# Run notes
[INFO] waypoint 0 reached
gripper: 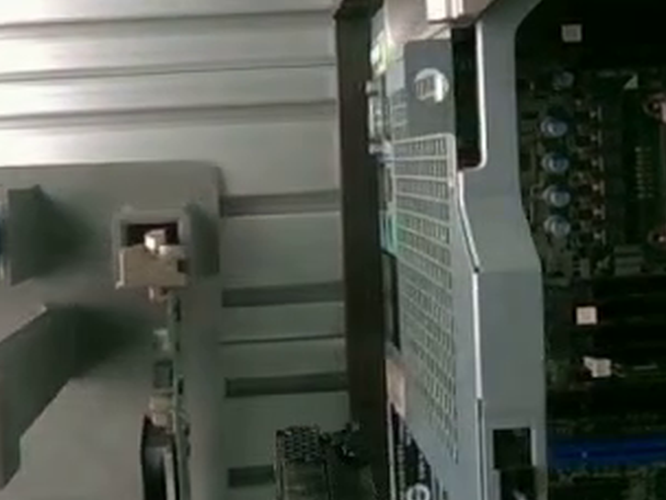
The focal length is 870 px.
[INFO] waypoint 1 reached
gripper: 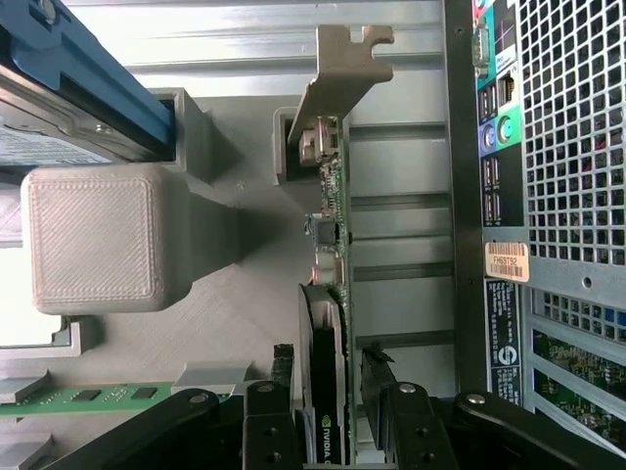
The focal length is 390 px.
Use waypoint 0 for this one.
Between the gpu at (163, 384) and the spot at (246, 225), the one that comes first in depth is the gpu at (163, 384).
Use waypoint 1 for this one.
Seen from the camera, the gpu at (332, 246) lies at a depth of 14.3 centimeters.
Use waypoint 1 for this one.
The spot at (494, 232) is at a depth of 19.2 centimeters.
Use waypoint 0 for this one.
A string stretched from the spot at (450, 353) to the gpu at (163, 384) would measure 10.8 centimeters.
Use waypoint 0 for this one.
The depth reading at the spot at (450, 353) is 24.8 centimeters.
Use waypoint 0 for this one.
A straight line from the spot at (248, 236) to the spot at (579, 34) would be 16.0 centimeters long.
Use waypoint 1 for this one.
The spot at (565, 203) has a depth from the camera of 14.3 centimeters.
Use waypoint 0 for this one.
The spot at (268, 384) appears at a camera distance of 38.3 centimeters.
